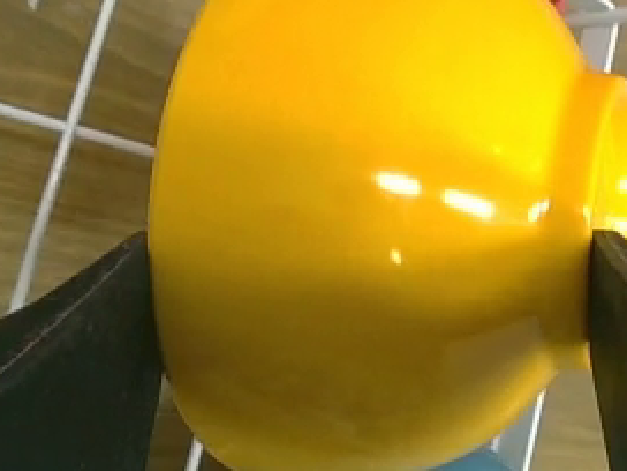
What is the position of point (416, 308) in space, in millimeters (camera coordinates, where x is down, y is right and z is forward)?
(10, 14, 127)

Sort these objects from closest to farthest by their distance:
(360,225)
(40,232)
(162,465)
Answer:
(360,225), (40,232), (162,465)

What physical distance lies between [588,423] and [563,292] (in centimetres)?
27.5

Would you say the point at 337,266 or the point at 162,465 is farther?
the point at 162,465

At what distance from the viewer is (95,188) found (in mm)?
256

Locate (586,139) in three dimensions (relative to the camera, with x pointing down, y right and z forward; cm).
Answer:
(-1.5, 4.2, 13.5)

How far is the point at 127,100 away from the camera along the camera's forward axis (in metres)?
0.258

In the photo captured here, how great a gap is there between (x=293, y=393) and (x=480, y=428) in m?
0.031

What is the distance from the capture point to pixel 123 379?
12.4cm

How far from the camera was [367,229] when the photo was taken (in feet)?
0.409

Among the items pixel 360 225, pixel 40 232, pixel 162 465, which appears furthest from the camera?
pixel 162 465

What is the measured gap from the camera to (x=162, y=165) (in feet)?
0.428

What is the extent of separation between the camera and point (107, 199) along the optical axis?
258mm

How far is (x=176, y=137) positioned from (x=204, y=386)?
37 mm

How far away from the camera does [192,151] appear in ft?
0.423

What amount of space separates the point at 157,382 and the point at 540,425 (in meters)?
0.261

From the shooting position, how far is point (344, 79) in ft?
0.419

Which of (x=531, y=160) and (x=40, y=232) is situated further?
(x=40, y=232)

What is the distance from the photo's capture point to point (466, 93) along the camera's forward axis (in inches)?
5.12

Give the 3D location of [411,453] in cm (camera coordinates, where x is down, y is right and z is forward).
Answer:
(3.3, 1.5, 14.1)

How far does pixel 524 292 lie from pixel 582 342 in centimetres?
1.8

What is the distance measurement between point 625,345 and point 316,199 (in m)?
0.045

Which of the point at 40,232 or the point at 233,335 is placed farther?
the point at 40,232
